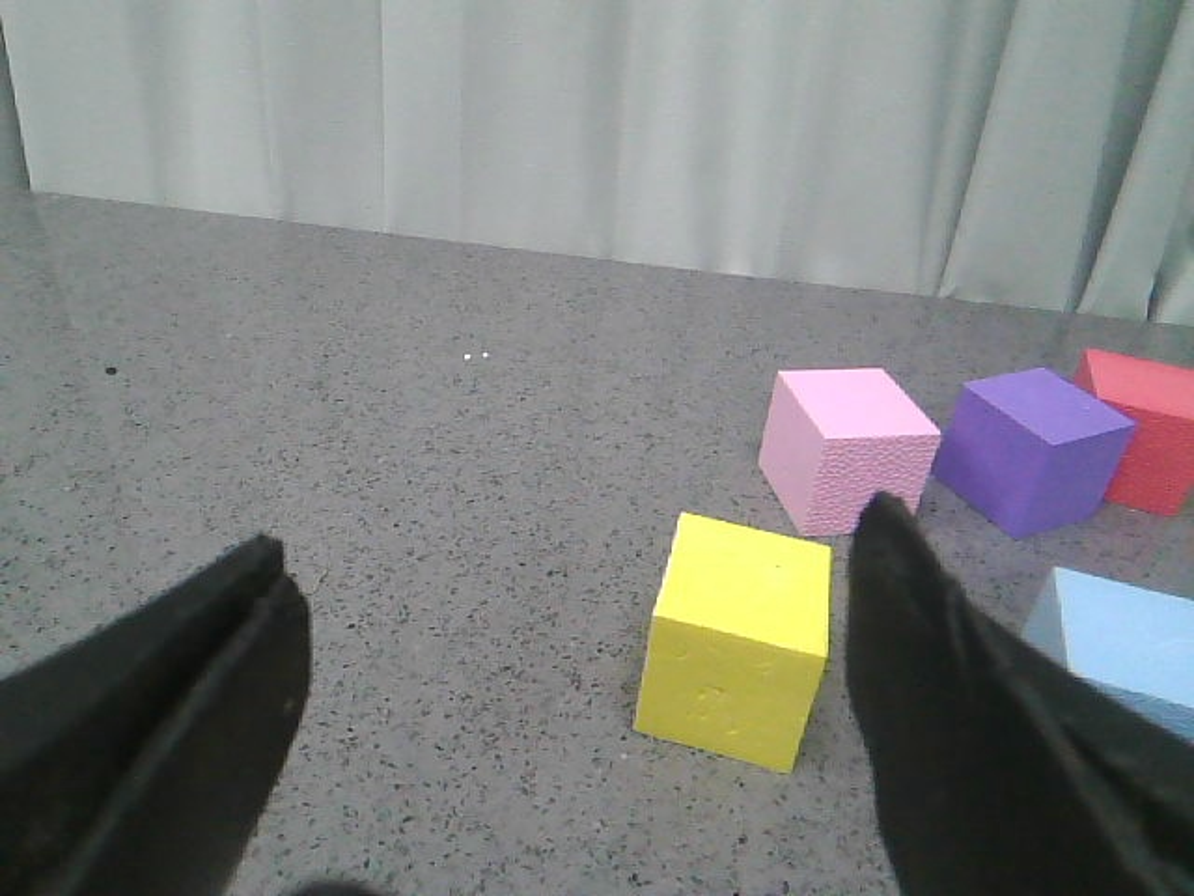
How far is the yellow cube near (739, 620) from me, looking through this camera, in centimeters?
roughly 31.7 centimeters
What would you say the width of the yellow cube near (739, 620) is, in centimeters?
roughly 5.9 centimeters
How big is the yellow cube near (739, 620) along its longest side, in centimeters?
roughly 8.3 centimeters
